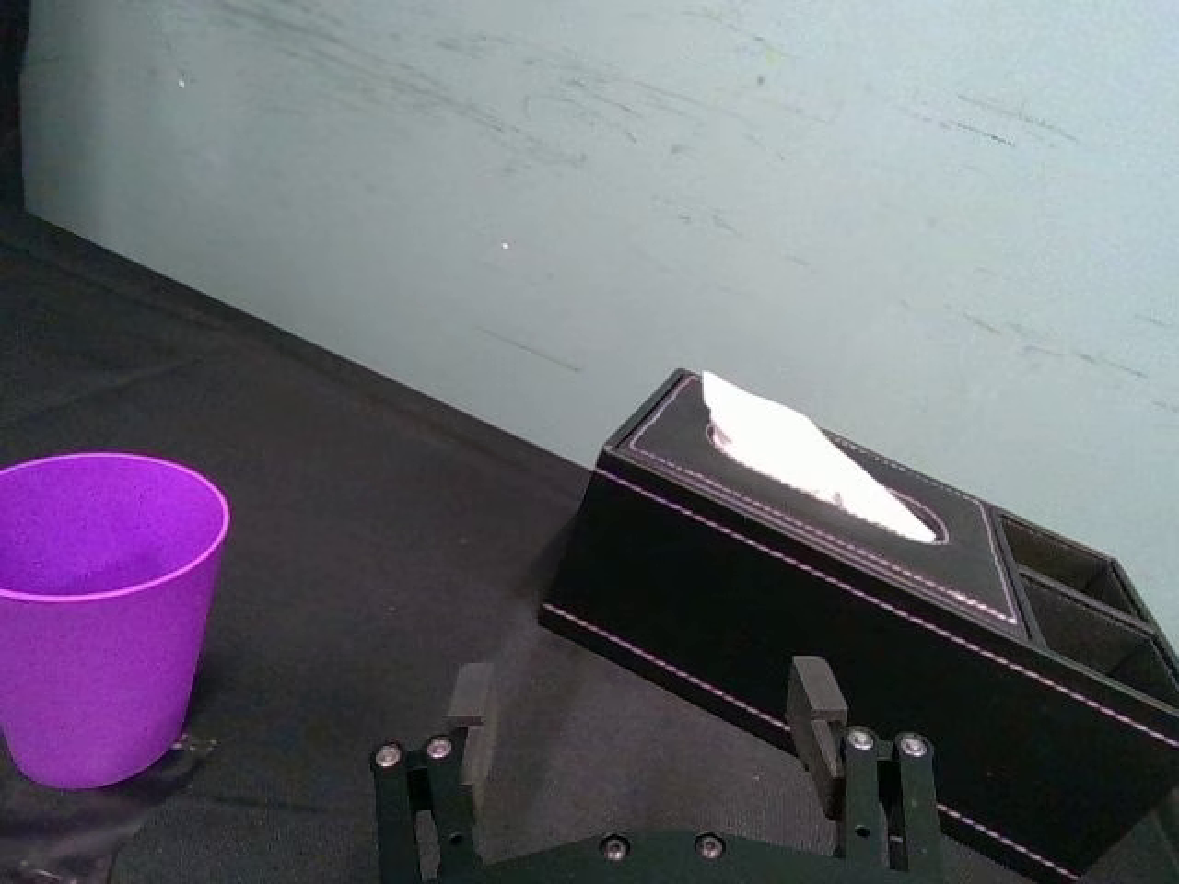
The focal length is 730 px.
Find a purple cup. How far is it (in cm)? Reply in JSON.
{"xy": [113, 538], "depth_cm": 22.3}
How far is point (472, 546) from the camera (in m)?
0.358
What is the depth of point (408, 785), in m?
0.146
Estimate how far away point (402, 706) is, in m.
0.266
